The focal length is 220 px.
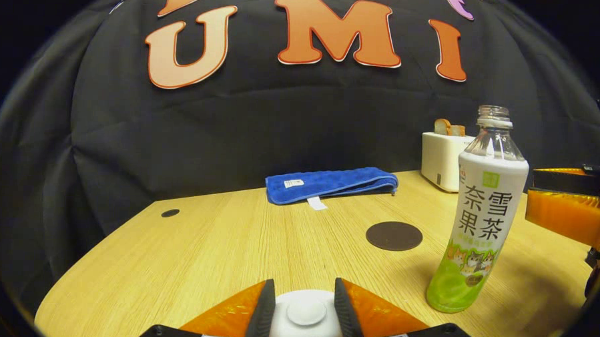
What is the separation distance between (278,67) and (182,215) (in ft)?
1.692

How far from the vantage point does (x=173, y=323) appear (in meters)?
0.146

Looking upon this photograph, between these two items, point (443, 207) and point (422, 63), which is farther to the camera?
point (422, 63)

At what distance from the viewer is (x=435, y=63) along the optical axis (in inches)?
19.73

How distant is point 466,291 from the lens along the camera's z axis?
114mm

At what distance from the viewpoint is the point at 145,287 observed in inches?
7.92

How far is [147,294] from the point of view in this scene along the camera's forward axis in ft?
0.614

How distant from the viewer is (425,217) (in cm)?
34.9

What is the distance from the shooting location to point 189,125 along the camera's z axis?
557 mm

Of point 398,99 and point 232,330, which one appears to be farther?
point 398,99

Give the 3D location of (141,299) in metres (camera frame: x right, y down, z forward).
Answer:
(-0.217, 0.189, 0.173)

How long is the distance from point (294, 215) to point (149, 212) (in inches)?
17.65

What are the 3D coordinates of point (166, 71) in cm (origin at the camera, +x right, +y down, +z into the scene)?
(-39.4, -34.6, 48.8)

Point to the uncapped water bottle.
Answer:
(477, 218)

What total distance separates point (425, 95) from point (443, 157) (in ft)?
0.767

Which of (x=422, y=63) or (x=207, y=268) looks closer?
(x=207, y=268)

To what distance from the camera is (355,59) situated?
508 millimetres

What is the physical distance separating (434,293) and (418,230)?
17.9 centimetres
